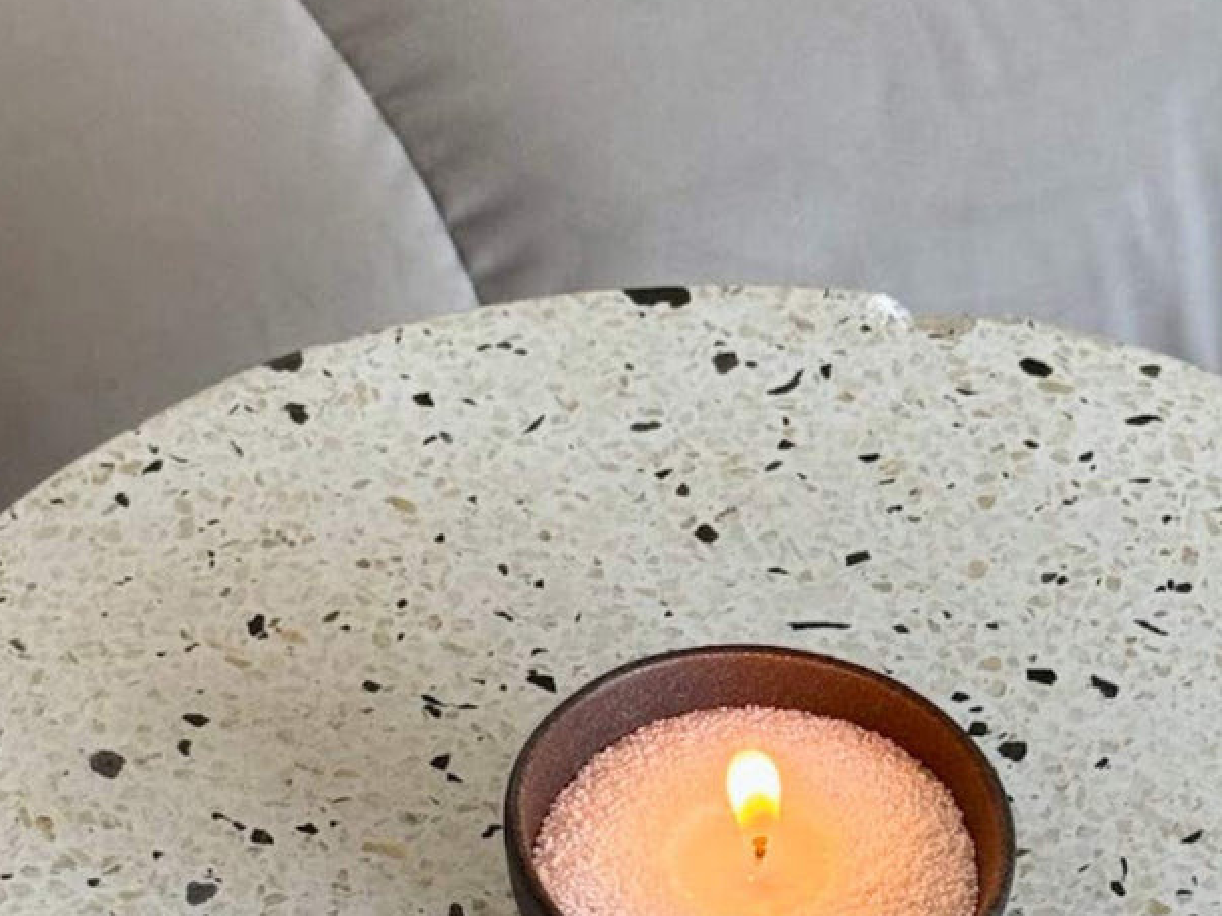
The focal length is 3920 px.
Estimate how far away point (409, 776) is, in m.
0.861
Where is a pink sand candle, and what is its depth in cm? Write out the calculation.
Pixel: (761, 864)
Opposite edges: (540, 840), (975, 872)
Size in the image = √((975 - 540)² + (872 - 840)²) = 436 px
Actual size ≈ 9.1 cm
Distance from the camera = focal length · actual size / size in the image = 3920 · 9.1 / 436 = 81.8 cm
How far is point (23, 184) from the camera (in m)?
1.088
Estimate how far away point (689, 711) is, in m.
0.841
